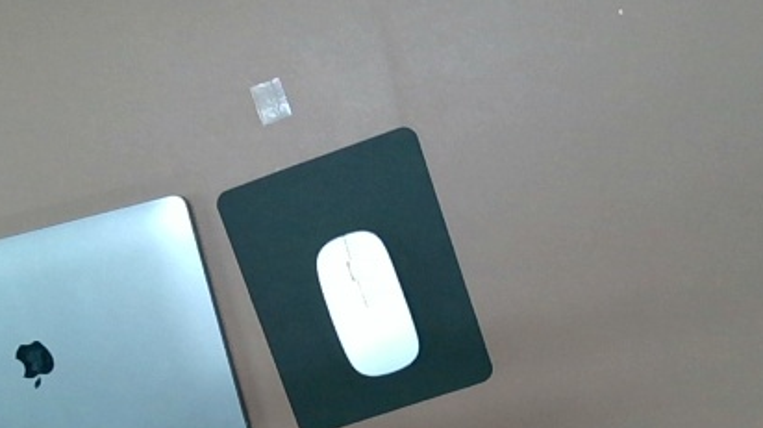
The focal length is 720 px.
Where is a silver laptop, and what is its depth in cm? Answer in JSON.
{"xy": [54, 358], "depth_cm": 57.6}
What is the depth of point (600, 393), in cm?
56.6
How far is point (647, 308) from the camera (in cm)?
55.3
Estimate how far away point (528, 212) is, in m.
0.55
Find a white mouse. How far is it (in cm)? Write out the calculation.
Position in the image: (358, 278)
Edges: (341, 235), (391, 371)
Size in the image = sqrt((391 - 341)^2 + (371 - 235)^2) = 145 px
Real size: about 11.4 cm
Depth = focal length * real size / size in the image = 720 * 11.4 / 145 = 56.6 cm
